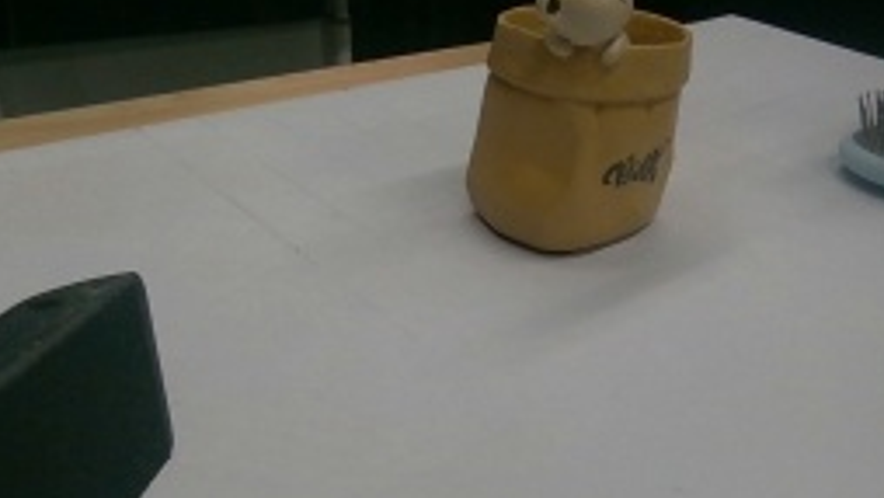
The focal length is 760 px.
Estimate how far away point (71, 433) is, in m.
0.070
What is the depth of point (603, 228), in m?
0.293
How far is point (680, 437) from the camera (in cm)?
21.5
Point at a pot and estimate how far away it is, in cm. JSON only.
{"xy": [575, 130], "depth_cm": 26.7}
